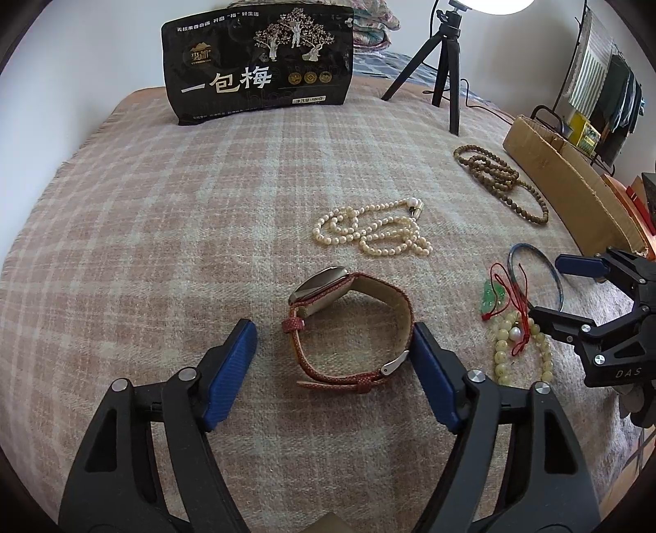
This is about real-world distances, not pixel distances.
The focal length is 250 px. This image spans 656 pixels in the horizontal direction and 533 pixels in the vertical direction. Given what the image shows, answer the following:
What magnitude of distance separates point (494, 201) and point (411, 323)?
0.176m

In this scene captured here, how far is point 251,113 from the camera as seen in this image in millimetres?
264

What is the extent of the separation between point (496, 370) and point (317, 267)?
11.9cm

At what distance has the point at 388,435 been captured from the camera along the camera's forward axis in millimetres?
91

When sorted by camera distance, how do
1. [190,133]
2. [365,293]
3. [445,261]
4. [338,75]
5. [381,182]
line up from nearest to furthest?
[365,293]
[445,261]
[381,182]
[190,133]
[338,75]

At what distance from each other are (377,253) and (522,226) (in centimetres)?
15.9

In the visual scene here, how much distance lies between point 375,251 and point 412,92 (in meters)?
0.436

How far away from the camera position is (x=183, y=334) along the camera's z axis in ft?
0.356

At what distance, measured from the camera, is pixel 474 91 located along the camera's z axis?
1.327 m

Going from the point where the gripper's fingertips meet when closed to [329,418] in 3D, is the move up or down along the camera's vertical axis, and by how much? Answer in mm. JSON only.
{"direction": "down", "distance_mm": 36}

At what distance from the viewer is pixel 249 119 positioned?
25.1 centimetres

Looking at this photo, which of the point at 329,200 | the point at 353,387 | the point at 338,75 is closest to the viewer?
the point at 353,387

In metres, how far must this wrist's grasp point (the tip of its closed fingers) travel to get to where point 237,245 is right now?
0.070

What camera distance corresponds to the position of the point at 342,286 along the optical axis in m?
0.115

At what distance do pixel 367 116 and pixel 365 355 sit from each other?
28.1 centimetres

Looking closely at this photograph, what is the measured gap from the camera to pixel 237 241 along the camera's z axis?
14.5cm

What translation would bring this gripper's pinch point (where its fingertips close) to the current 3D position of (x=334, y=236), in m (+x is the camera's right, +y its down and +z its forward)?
(0.004, -0.048, 0.024)

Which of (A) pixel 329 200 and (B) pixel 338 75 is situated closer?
(A) pixel 329 200

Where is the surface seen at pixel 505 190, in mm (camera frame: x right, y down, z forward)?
(185, -71, 210)

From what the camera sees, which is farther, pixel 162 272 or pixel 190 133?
pixel 190 133

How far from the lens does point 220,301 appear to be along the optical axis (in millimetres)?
122

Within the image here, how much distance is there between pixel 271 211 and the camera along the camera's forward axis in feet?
0.531

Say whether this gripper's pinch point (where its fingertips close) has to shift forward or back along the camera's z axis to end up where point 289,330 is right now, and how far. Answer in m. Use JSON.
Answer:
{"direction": "back", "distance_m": 0.026}

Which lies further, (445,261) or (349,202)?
(349,202)

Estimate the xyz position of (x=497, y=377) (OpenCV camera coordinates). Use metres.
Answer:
(0.094, 0.067, 0.107)

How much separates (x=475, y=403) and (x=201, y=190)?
0.669 feet

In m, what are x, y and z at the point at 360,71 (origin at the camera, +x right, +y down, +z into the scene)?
(0.086, -0.511, 0.549)
